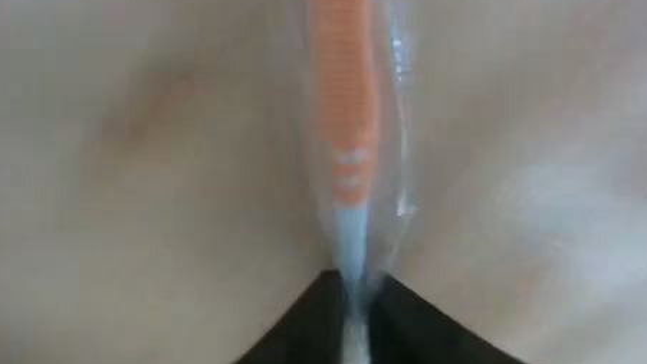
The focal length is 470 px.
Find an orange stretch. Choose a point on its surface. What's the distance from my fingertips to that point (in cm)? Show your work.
Where the fingertips would meet: at (355, 278), depth ≈ 11.0 cm
Orange stretch: at (348, 141), depth ≈ 9.1 cm
Ahead = object depth − fingertip depth = 9.1 − 11.0 = -1.9 cm
Right of the fingertips ≈ -0.3 cm
Down from the fingertips ≈ -3.0 cm
Total distance = √(ahead² + right² + down²) = √((-1.9)² + (-0.3)² + (-3.0)²) = 3.6 cm
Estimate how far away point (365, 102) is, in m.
0.088
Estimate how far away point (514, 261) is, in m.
0.112
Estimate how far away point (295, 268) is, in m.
0.106
